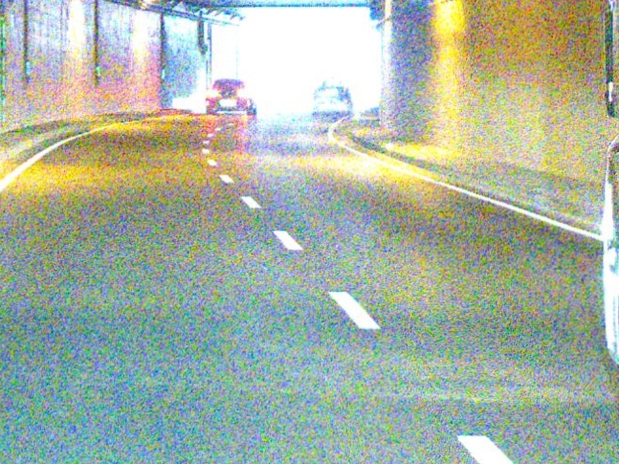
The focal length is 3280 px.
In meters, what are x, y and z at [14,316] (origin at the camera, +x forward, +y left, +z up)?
(19.95, 1.80, -0.51)

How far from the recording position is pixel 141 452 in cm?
1308

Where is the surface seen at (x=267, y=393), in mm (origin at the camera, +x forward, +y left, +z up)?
(15432, 198, -754)

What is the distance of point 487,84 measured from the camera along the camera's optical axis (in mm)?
60204

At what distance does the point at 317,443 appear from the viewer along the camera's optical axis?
526 inches

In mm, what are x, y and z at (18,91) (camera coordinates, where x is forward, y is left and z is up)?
(64055, 5697, 2735)

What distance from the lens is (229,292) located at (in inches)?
875

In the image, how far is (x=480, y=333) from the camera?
755 inches

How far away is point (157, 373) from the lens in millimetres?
16419

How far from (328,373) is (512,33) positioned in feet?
132

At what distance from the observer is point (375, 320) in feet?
66.1

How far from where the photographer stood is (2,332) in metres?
18.5

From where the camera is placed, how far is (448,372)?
655 inches
